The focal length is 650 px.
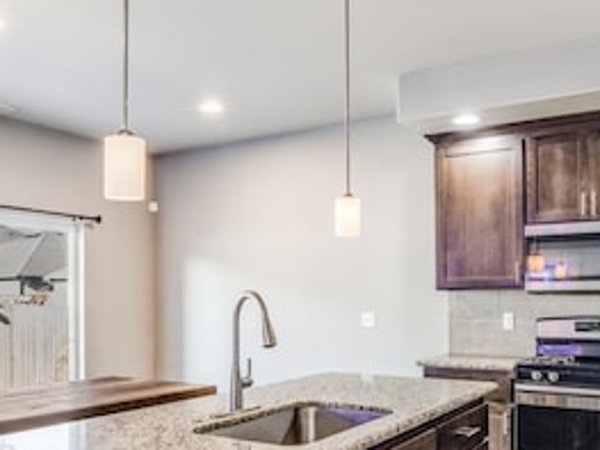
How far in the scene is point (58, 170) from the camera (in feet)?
17.7

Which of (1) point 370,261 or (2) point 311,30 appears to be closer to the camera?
(2) point 311,30

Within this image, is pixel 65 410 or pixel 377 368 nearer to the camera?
pixel 65 410

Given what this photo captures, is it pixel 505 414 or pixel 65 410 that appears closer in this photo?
pixel 65 410

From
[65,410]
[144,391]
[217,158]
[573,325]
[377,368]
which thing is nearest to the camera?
[65,410]

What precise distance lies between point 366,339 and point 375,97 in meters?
1.76

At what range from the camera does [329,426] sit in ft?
7.82

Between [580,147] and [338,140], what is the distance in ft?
6.23

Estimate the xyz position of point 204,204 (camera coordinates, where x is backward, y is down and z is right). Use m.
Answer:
(-5.89, -0.15, -0.85)

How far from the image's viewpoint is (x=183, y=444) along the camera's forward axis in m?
1.71

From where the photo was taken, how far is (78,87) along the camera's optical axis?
4.39m

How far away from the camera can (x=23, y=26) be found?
3454mm

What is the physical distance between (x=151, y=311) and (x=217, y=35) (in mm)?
3218

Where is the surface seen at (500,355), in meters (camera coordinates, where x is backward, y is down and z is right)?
(-4.30, 0.89, 1.36)

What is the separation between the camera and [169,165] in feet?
20.3

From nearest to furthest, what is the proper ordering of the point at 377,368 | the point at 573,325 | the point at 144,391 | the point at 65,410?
the point at 65,410
the point at 144,391
the point at 573,325
the point at 377,368

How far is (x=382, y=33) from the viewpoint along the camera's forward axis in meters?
3.55

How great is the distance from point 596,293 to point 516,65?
57.8 inches

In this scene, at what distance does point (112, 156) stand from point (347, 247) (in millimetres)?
3155

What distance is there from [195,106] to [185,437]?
131 inches

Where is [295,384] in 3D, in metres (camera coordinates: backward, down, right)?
(-2.82, 0.72, -0.02)

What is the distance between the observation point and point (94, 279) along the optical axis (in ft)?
18.3

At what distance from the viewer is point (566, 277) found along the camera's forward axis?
3895 mm
